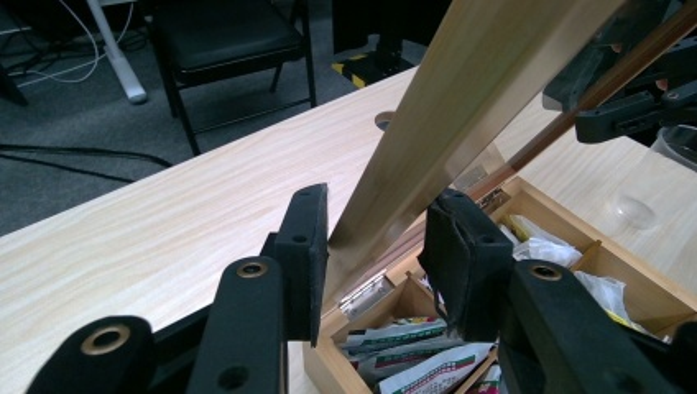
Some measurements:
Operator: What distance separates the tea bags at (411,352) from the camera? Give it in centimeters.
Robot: 20.5 centimeters
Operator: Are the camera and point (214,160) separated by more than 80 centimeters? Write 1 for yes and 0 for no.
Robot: 0
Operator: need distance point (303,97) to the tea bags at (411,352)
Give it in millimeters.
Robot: 1430 millimeters
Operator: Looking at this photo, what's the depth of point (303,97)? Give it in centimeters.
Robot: 152.0 centimeters
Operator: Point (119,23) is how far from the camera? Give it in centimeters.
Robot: 175.7 centimeters
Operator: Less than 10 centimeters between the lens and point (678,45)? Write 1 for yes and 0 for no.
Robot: 0
